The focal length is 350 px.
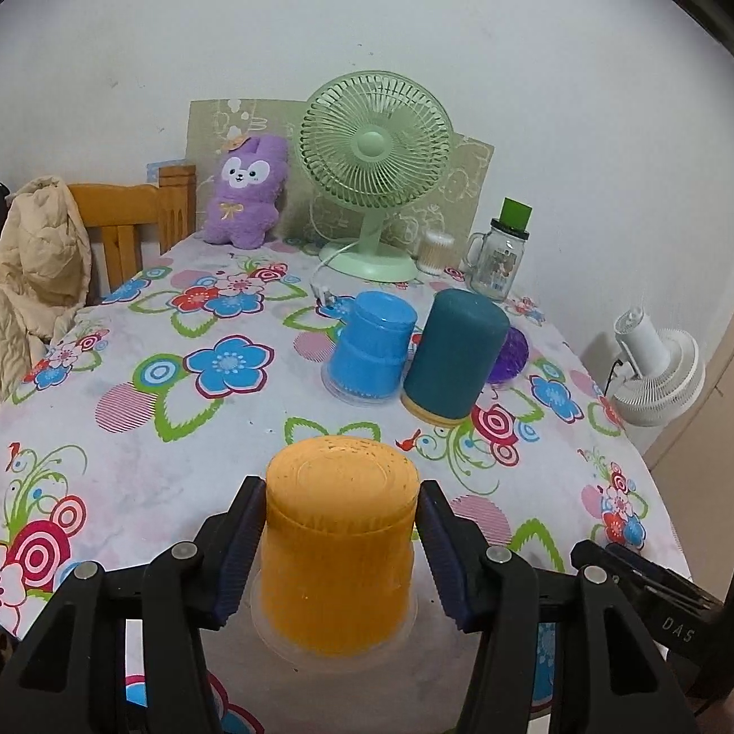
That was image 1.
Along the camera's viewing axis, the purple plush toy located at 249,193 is 517 mm out.
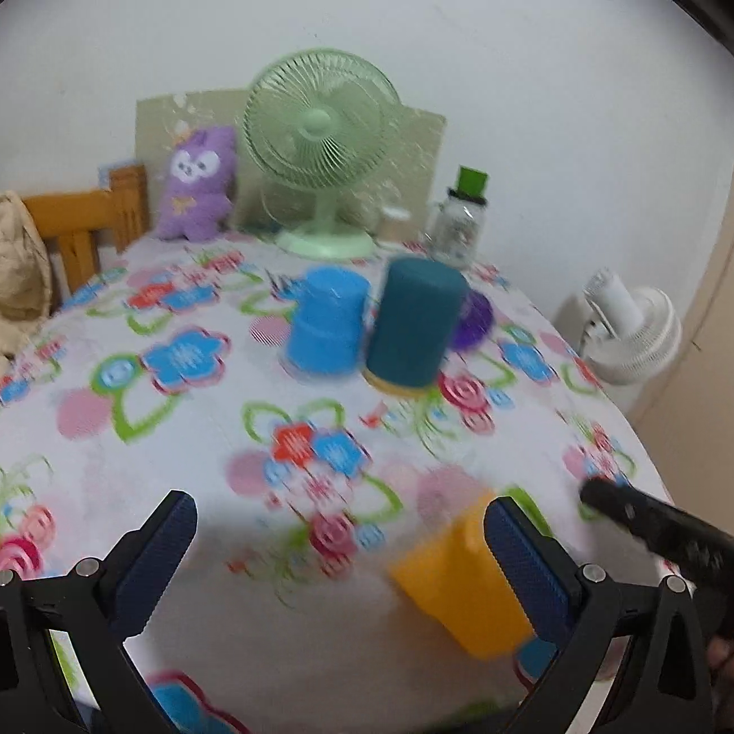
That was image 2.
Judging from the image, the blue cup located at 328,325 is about 94 mm long.
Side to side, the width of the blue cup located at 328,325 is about 58 mm.
